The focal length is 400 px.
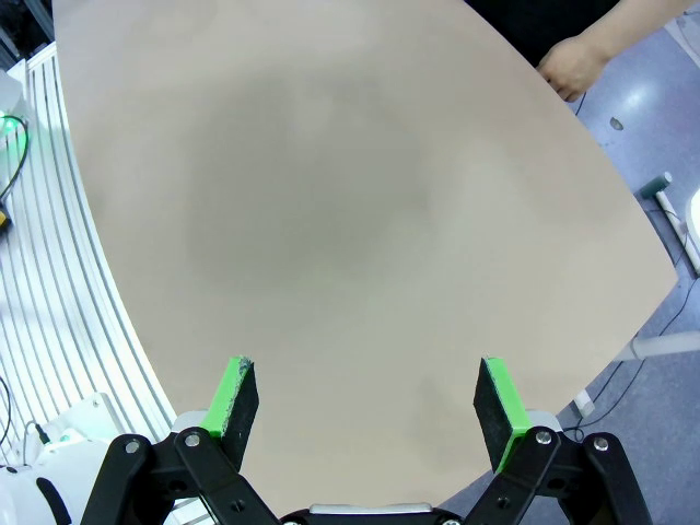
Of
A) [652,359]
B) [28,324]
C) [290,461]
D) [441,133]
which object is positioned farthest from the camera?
[652,359]

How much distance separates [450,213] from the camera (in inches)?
15.97

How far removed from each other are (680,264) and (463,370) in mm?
1743

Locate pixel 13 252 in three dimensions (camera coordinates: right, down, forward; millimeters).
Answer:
(-600, -34, 517)

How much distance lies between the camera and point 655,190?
4.427 ft

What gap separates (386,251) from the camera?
0.393 m

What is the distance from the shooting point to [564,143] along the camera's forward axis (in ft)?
1.440

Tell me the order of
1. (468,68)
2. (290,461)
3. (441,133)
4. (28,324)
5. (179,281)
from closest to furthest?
(290,461) < (179,281) < (441,133) < (468,68) < (28,324)

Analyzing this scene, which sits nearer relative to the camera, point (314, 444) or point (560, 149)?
point (314, 444)

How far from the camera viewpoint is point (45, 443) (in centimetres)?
39.9

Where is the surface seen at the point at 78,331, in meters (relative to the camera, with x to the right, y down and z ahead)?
(-0.414, 0.091, 0.494)

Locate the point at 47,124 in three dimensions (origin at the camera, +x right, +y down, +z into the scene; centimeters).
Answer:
(-60.6, -29.2, 58.1)

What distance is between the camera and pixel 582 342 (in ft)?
1.247

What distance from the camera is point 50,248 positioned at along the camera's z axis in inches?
20.54

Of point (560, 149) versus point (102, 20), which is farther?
point (102, 20)

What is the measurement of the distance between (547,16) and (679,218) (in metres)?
1.587

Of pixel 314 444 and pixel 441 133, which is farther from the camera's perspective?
pixel 441 133

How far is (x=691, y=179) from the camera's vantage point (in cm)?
150.3

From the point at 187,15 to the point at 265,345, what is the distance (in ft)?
1.601

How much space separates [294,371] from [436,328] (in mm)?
142

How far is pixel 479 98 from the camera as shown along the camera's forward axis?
1.466 feet

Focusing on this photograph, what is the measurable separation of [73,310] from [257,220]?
0.365 m

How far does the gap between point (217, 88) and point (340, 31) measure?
18.1 centimetres
